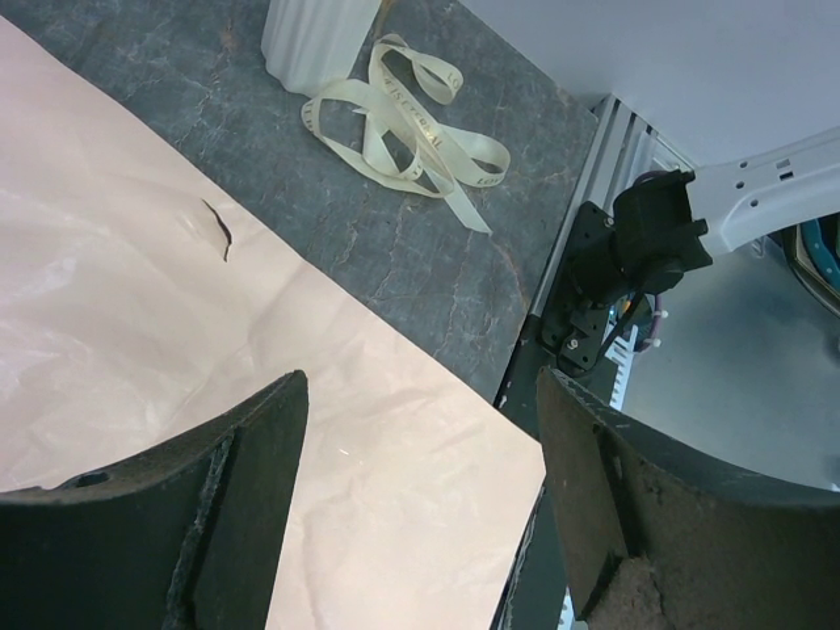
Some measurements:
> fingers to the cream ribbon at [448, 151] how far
41.3 cm
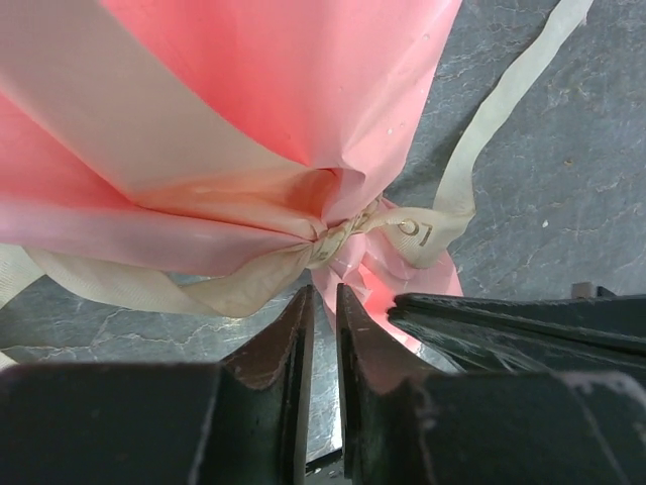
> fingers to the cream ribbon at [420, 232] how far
6.4 cm
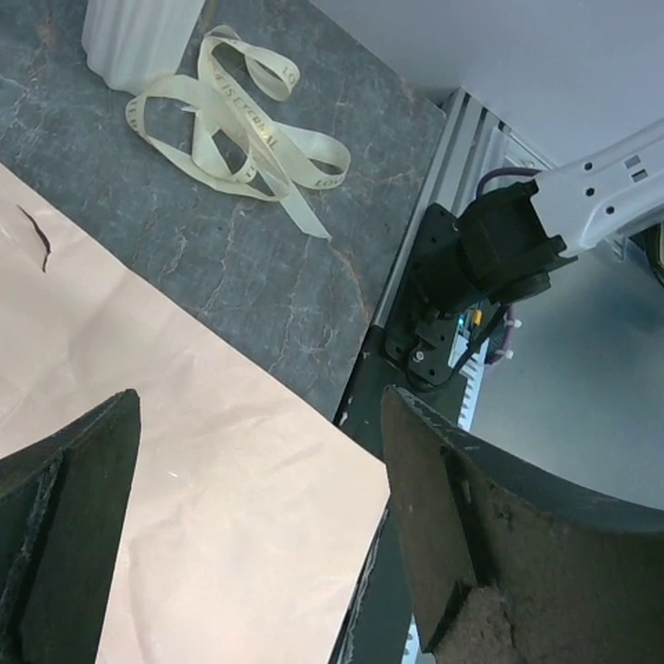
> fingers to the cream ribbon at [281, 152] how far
40.6 cm
